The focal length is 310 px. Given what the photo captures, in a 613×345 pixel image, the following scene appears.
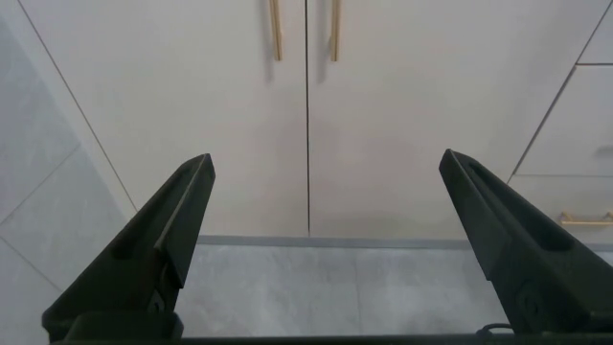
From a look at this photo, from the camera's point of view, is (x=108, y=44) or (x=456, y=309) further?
(x=456, y=309)

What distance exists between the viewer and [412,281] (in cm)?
77.5

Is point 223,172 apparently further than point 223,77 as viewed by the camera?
Yes

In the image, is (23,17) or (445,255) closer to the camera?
(23,17)

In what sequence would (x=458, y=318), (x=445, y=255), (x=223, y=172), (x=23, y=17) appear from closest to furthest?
(x=23, y=17) < (x=223, y=172) < (x=458, y=318) < (x=445, y=255)

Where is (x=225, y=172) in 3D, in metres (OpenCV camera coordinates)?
(-0.157, -0.007, 0.613)

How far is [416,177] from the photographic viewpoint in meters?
0.621

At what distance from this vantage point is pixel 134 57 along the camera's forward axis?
0.463 metres

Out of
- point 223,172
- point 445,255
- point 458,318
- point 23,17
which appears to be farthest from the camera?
point 445,255

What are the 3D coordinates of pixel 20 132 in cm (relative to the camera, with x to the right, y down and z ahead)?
(-43.3, -6.6, 46.4)

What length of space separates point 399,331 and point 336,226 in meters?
0.274

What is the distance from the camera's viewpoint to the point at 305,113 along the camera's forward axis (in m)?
0.526

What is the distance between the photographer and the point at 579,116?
1.721ft

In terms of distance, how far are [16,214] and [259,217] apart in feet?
1.357

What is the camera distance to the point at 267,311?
0.726 meters

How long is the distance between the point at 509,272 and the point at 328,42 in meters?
0.427

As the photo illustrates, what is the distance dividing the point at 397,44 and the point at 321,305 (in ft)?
1.916

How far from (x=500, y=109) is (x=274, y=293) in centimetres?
61.9

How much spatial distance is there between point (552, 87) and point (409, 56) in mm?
248

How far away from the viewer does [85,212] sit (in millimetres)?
597

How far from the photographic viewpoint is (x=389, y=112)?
20.60 inches

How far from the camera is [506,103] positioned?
1.672ft

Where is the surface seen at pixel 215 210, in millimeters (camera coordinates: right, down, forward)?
(-200, 76, 689)
